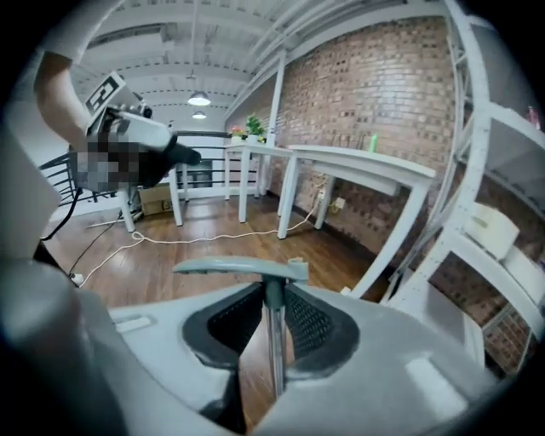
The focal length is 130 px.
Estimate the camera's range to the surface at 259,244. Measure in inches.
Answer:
about 40.6in
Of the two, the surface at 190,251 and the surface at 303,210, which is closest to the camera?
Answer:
the surface at 190,251
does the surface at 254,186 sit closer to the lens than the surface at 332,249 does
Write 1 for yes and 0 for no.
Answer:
0
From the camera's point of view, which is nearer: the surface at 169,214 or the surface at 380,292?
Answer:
the surface at 380,292
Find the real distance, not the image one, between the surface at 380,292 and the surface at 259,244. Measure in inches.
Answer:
about 39.6in
